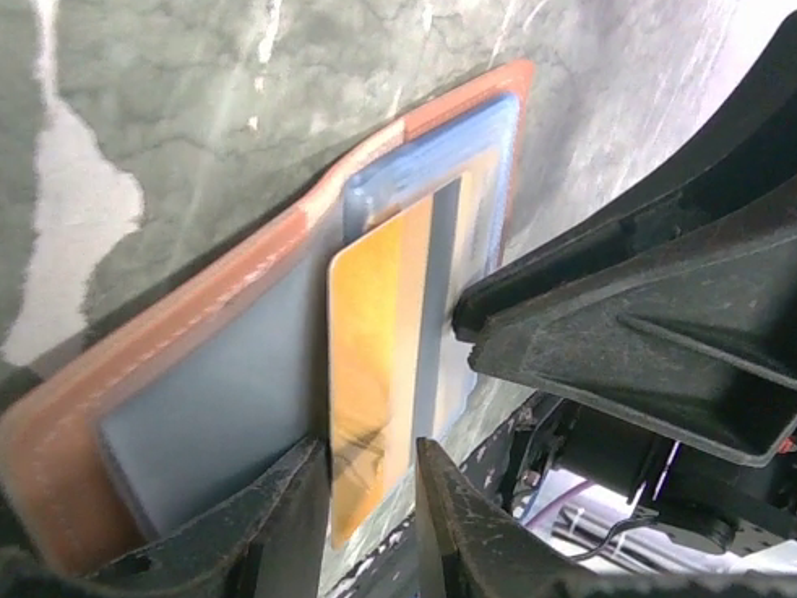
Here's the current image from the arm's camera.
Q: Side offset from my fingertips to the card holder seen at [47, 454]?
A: left 5 centimeters
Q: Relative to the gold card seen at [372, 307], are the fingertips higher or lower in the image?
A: lower
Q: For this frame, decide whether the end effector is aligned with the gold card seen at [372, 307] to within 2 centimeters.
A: nope
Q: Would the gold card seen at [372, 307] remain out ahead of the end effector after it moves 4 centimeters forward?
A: nope
